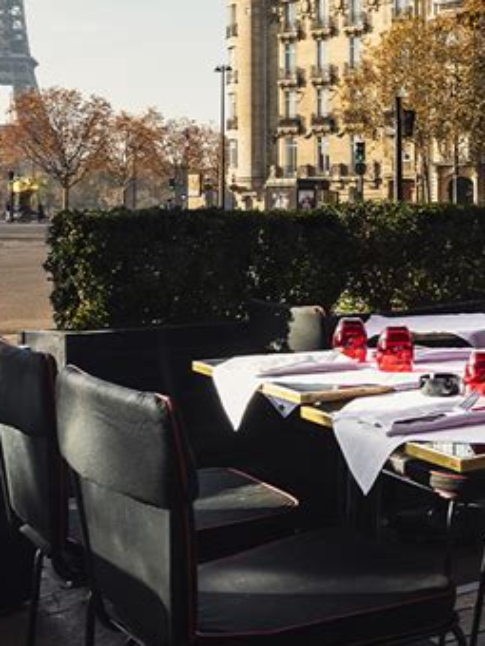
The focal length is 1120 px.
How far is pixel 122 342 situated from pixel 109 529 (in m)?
2.57

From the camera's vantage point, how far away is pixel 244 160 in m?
77.6

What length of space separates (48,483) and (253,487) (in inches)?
40.3

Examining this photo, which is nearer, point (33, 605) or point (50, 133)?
point (33, 605)

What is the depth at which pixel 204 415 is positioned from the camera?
532 centimetres

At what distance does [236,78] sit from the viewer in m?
77.3

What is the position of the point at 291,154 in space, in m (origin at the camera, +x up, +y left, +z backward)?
(11.50, -3.38, -75.99)

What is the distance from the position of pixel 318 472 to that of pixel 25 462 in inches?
94.6

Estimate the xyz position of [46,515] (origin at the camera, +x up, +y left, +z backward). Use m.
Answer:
(-0.54, 0.55, -3.21)

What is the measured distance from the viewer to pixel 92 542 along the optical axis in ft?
9.25

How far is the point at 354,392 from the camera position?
3.43m

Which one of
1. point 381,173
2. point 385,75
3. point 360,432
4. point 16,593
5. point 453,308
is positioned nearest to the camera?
point 360,432

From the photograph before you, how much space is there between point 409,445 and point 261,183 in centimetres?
7461

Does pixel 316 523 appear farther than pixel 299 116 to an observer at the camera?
No

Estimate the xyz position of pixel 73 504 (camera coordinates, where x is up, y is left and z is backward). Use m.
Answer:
(-0.68, 0.64, -4.27)

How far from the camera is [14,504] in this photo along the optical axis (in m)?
3.49

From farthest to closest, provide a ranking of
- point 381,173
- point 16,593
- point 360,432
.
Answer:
1. point 381,173
2. point 16,593
3. point 360,432

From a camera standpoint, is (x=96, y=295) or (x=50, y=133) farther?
(x=50, y=133)

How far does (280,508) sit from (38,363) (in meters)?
1.07

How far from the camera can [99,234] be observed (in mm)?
5408

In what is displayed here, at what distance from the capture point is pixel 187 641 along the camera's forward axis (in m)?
2.50

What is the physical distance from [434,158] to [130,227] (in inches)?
2422

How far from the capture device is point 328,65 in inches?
2856
